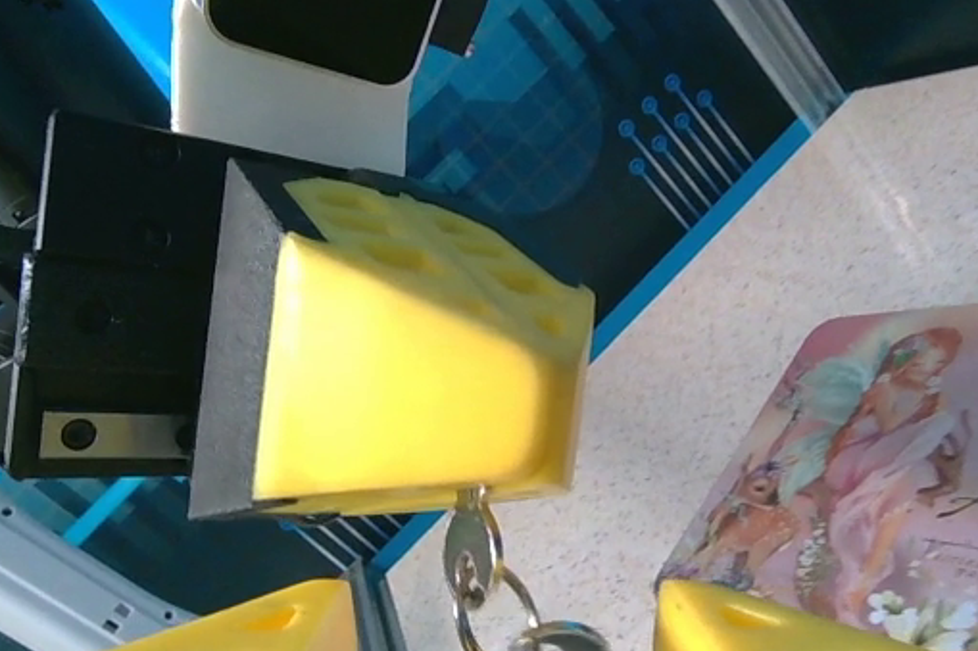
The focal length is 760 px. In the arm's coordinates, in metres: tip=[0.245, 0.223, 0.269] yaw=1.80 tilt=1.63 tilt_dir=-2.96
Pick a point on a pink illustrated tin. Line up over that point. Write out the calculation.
Pink illustrated tin: pixel (923, 446)
Going straight down, the gripper lands at: (504, 617)
Gap right in the image ≈ 0.072 m
Gap up in the image ≈ 0.182 m
Image right, in the arm's axes = (cos(yaw), sin(yaw)) = (cos(1.80), sin(1.80)) = (-0.227, 0.974)
Image up, in the arm's axes = (-sin(yaw), cos(yaw)) = (-0.974, -0.227)
Move = gap right * image right + gap up * image up = 0.072 * (-0.227, 0.974) + 0.182 * (-0.974, -0.227) = (-0.194, 0.029) m
New position = tip + move = (0.245, 0.223) + (-0.194, 0.029) = (0.051, 0.252) m
Length of the move = sqrt((-0.194)^2 + 0.029^2) = 0.196 m
Lined up before moving (within 0.02 m)? 0.196 >= 0.02, so no
